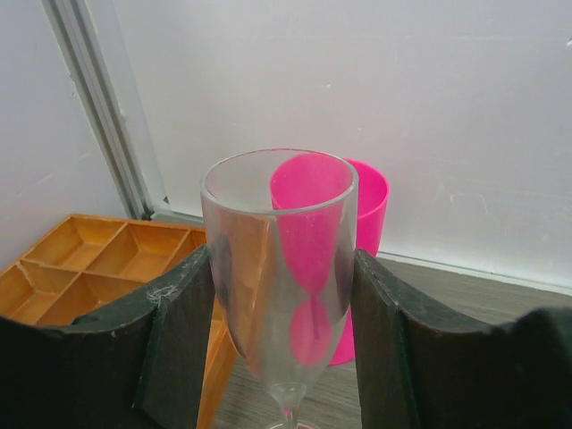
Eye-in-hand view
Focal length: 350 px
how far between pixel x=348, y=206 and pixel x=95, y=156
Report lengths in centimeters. Straight line: 45.8 cm.
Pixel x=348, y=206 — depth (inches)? The camera is 4.7 in from pixel x=348, y=206.
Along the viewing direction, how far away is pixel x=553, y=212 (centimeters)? It's 34.3 cm away.
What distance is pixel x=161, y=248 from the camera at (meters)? Maybe 0.432 m.
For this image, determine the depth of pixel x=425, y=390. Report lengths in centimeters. Roughly 6.6 cm.
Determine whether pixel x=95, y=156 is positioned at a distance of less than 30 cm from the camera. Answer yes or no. no
